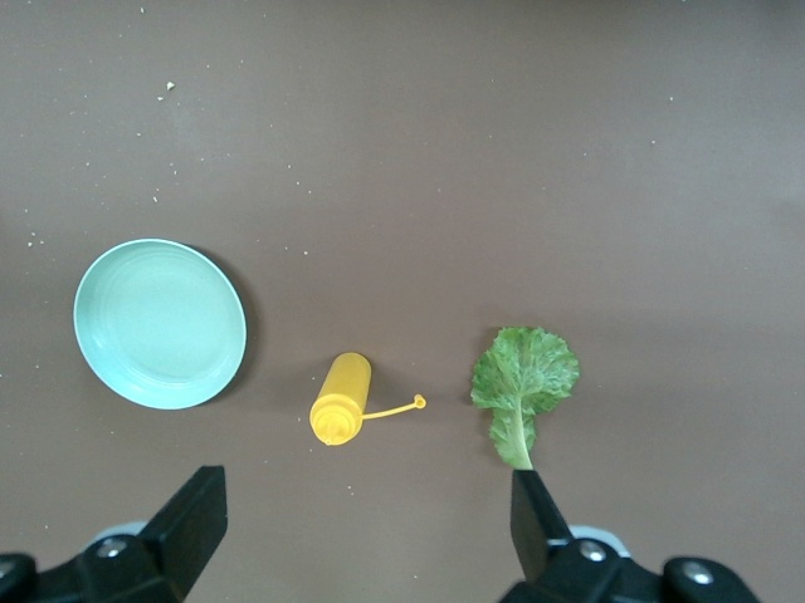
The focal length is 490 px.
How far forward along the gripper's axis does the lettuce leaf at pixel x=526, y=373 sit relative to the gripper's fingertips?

about 38.4 cm

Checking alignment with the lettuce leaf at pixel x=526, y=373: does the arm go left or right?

right

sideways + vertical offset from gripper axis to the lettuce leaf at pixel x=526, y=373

15.2 cm right; 6.5 cm down

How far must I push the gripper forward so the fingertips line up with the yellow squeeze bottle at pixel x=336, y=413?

about 25.5 cm

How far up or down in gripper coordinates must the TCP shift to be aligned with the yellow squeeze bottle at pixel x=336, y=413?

6.6 cm down

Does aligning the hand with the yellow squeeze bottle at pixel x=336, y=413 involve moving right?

no

